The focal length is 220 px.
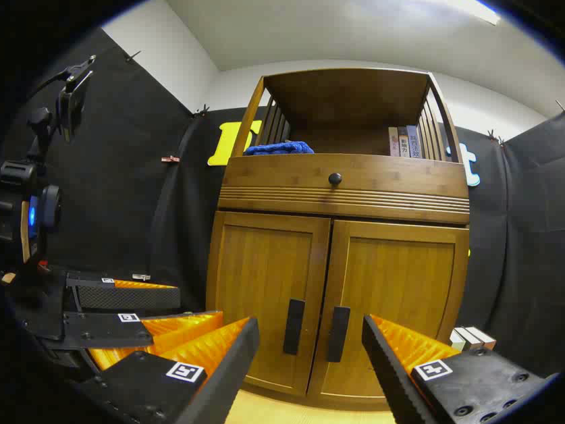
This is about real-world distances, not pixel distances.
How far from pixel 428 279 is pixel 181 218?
1.085 metres

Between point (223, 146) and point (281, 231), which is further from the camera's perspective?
point (223, 146)

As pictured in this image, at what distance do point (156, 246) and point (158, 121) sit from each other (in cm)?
75.7

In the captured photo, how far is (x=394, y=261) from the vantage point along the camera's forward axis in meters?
0.348

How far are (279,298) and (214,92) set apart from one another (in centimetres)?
226.0

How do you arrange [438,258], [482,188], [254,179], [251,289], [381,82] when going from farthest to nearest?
[482,188], [381,82], [254,179], [251,289], [438,258]

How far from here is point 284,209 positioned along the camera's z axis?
17.67 inches

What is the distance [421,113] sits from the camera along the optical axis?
64.4 cm

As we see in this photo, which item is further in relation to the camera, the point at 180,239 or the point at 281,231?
the point at 180,239

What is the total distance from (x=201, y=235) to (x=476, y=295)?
55.64 inches

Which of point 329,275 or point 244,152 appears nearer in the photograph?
point 329,275

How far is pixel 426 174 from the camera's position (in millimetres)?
364

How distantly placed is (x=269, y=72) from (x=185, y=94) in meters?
0.832

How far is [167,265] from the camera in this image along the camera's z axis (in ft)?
3.215

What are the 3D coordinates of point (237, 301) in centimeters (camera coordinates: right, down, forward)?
(-10.6, 22.3, 43.9)

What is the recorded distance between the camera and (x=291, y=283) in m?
0.410

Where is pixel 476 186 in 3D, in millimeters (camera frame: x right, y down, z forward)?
(977, -166, 772)

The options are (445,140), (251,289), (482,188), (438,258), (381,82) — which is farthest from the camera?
(445,140)

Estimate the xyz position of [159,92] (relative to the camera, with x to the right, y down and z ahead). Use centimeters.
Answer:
(-71.9, -76.5, 90.1)

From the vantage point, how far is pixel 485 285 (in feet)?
2.134

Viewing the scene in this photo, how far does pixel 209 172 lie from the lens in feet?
3.563

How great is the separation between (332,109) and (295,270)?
75.9cm

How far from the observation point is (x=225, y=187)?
0.518 m
